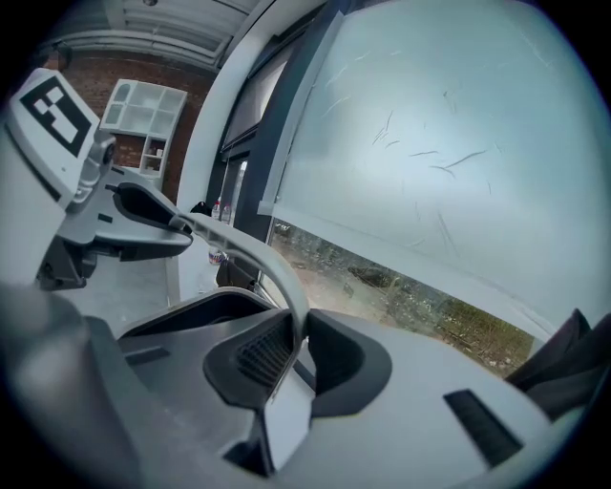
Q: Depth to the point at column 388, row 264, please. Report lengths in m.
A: ~0.254 m
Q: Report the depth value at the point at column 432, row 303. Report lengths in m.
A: ~0.210 m
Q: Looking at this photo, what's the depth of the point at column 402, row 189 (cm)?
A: ~23.5 cm
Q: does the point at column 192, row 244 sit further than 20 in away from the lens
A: yes
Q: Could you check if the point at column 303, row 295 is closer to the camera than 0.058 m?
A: no
